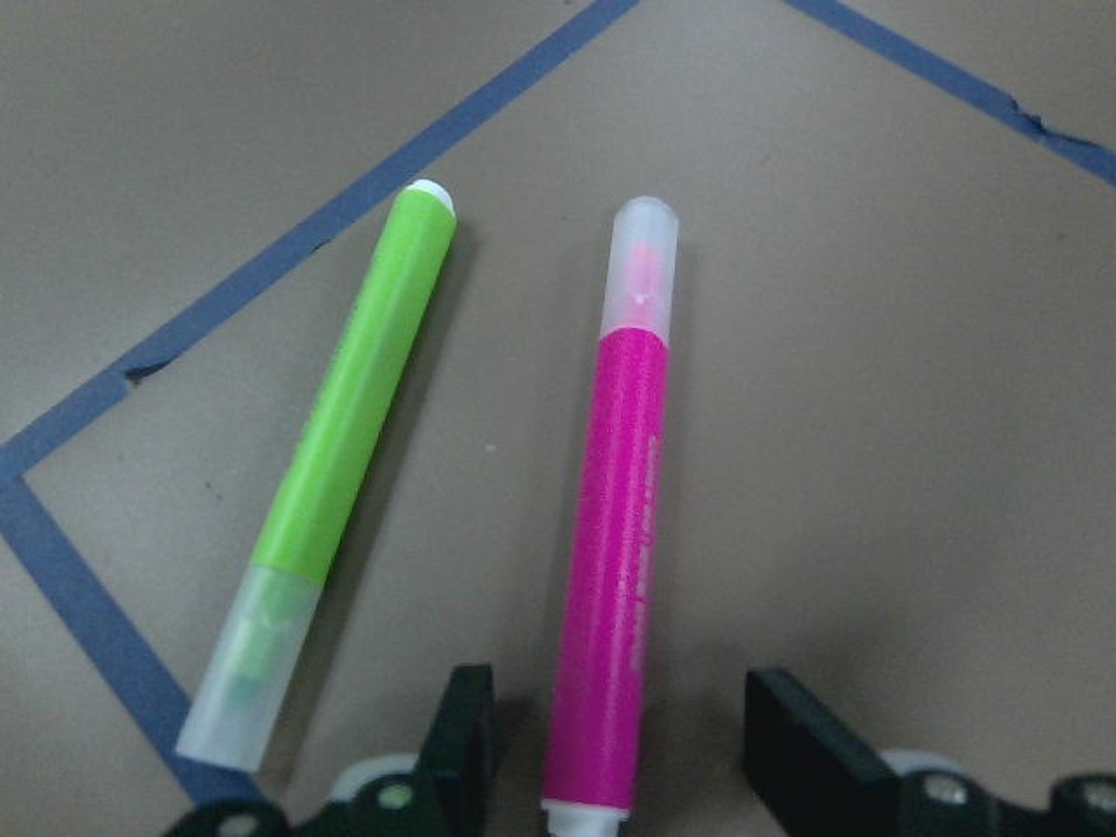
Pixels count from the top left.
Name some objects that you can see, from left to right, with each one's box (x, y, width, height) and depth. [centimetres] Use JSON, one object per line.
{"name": "blue tape", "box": [0, 480, 260, 324], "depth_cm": 16.1}
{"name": "blue tape", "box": [0, 0, 638, 485], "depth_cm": 19.0}
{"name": "green marker", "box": [176, 180, 279, 591], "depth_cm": 14.6}
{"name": "pink marker", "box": [542, 197, 136, 640], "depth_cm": 13.6}
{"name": "blue tape", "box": [785, 0, 331, 185], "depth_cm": 21.8}

